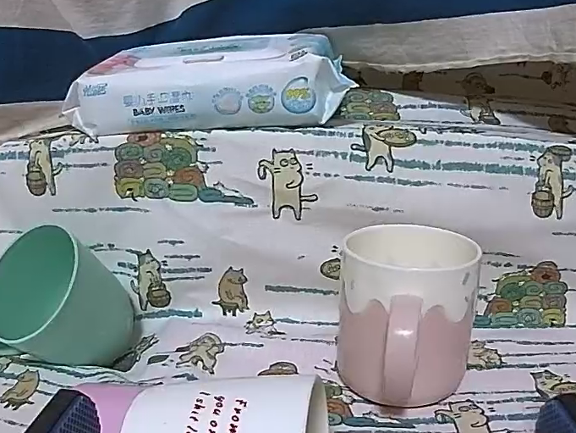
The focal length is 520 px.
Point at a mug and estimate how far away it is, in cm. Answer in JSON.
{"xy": [408, 280], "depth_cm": 26.7}
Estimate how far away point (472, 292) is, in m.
0.281
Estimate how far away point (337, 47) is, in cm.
43.4
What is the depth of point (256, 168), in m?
0.365
